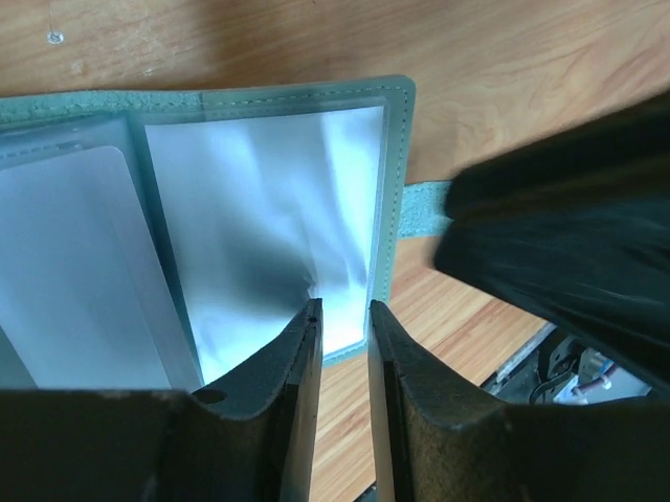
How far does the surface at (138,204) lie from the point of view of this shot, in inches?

4.2

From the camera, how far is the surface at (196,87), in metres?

0.118

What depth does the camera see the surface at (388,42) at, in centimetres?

14.8

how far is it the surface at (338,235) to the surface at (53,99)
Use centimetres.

8.0

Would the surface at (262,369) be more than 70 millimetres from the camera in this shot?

yes

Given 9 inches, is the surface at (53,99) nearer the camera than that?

yes

